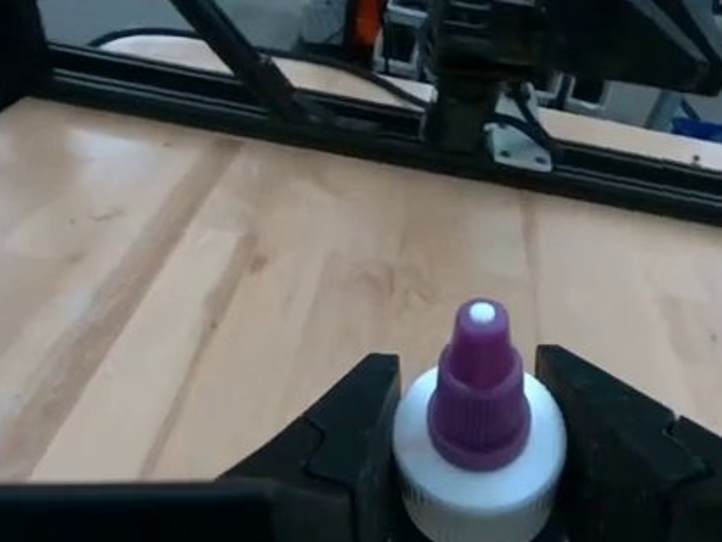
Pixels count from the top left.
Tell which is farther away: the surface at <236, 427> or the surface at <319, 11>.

surface at <319, 11>

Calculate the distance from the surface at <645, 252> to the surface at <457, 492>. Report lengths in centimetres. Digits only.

40.8

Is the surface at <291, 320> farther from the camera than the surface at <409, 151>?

Nope.

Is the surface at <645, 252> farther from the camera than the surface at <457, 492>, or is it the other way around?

surface at <645, 252>

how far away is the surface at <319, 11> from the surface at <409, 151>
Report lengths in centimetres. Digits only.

227.3

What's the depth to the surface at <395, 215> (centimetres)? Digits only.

42.2

